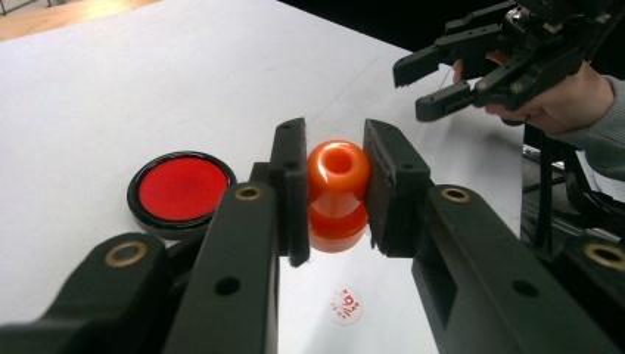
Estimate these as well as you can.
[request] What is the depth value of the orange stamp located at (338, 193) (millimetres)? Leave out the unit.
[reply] 97
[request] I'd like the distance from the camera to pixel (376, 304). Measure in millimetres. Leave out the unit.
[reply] 192
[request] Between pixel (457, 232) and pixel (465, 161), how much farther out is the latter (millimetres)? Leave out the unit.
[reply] 243
